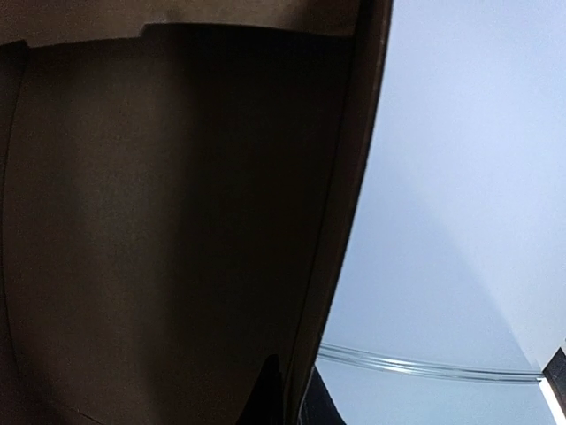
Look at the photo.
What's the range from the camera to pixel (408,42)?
49.5cm.
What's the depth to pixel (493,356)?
63.1cm.
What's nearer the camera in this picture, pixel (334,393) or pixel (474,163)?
Pixel (334,393).
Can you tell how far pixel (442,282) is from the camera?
61.6cm.
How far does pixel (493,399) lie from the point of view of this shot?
57.2cm.
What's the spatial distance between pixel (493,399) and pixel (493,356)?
12.6cm.
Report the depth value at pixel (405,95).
53.0cm.
